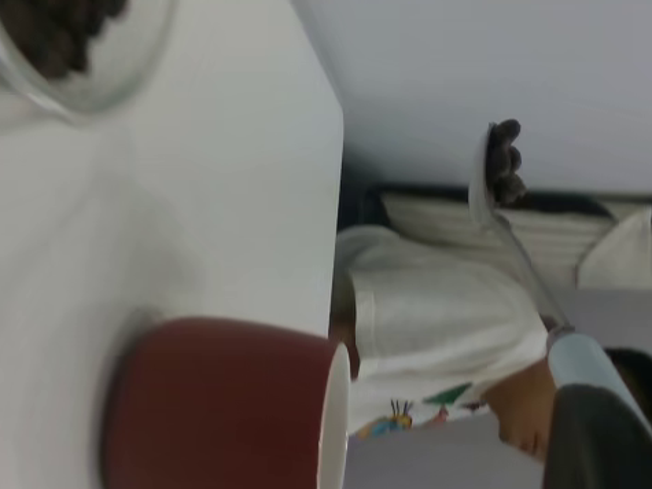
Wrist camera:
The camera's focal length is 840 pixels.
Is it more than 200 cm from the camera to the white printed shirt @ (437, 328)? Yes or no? No
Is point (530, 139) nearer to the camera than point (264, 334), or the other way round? That's point (264, 334).
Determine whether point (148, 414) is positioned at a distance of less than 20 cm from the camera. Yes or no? No
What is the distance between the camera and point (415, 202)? That's 136.6 cm.
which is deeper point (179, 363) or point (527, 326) Point (527, 326) is further.
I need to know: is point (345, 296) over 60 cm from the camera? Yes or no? Yes
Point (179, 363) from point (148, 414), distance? Best guess: 2.3 cm.
